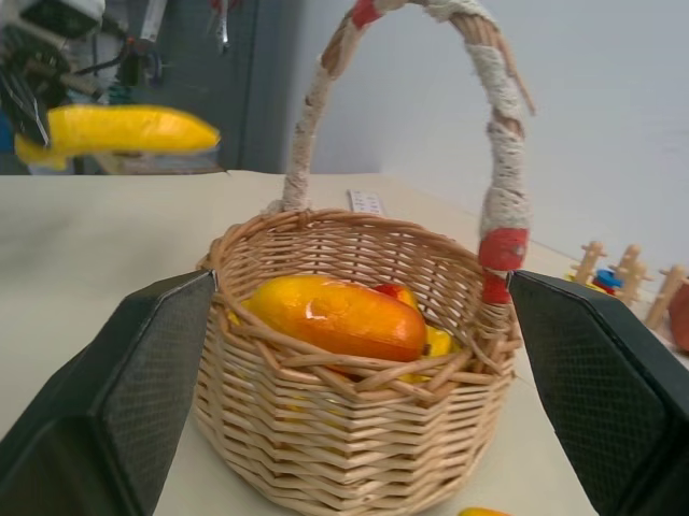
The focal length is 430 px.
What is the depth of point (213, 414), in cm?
22.6
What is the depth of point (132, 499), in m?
0.061
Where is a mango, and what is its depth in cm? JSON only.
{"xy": [338, 316], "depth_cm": 24.6}
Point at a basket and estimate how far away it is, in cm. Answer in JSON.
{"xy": [362, 443], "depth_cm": 19.2}
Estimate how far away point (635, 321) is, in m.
0.069
